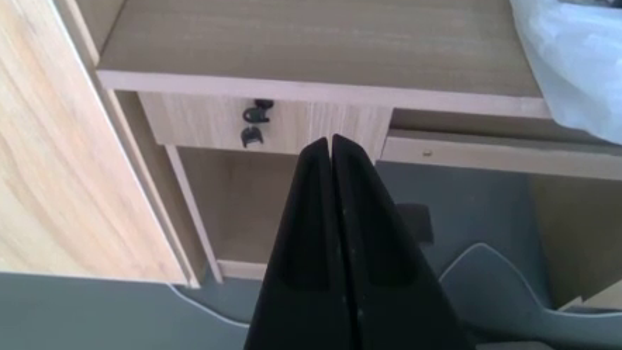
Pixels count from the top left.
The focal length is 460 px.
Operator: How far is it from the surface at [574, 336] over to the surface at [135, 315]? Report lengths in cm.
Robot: 96 cm
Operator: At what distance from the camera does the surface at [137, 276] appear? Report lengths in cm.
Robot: 91 cm
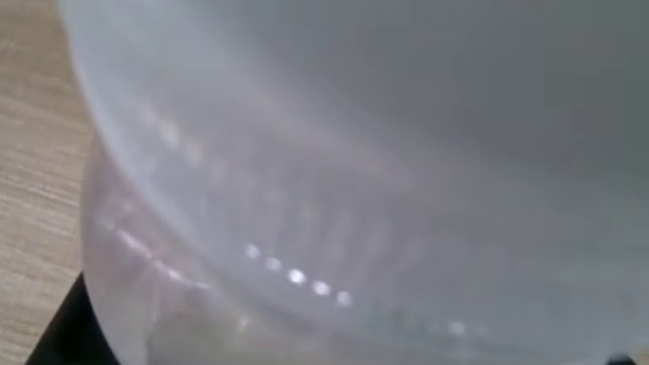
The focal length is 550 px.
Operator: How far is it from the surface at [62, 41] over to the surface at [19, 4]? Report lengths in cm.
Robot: 4 cm
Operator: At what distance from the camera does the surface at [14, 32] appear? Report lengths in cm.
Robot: 27 cm
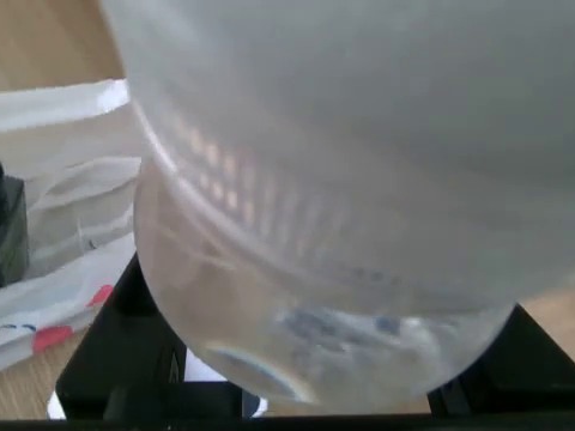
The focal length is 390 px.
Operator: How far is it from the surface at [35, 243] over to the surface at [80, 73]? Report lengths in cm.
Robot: 26 cm
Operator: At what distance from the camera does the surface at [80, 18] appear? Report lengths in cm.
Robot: 53 cm
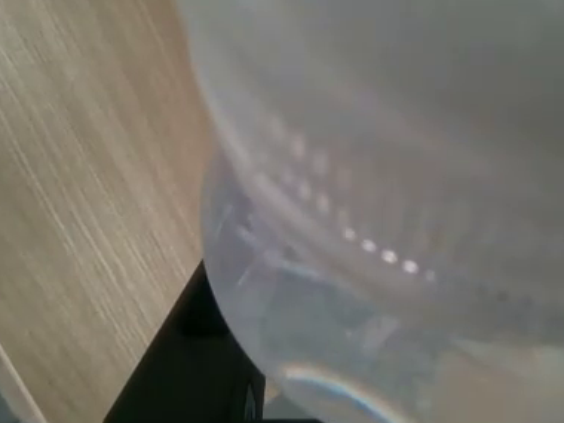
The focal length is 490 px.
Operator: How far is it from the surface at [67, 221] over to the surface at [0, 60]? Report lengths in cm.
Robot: 13 cm
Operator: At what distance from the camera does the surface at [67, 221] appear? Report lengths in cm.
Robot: 38 cm
